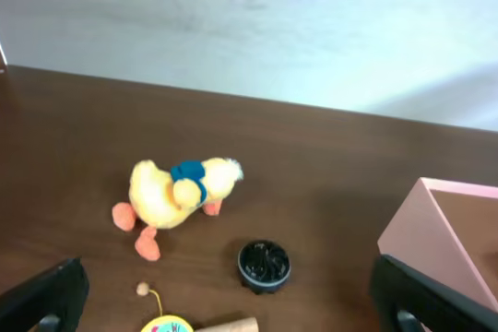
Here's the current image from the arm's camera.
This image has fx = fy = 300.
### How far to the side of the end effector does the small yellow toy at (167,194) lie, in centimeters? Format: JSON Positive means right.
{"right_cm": -6.4}

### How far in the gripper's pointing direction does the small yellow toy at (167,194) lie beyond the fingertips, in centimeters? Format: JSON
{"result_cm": 18.9}

